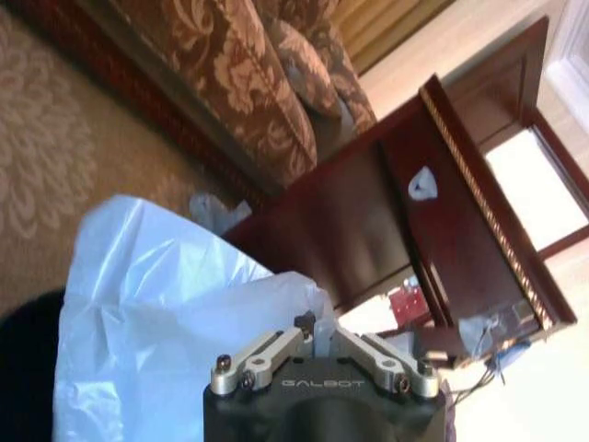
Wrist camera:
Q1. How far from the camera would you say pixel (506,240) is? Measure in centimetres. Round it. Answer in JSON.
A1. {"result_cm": 57}

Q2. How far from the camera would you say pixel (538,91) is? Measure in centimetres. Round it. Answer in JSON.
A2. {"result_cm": 274}

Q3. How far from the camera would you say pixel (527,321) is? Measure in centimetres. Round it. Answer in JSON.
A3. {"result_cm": 53}

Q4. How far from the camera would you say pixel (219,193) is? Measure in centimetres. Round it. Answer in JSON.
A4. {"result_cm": 126}

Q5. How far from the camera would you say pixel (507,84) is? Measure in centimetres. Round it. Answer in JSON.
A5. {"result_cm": 255}

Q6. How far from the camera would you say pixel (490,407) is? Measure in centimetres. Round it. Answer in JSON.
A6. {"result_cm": 243}

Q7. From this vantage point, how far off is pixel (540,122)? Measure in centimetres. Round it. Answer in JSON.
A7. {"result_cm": 289}

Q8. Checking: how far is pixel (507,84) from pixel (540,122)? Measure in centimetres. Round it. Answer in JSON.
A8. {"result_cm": 67}

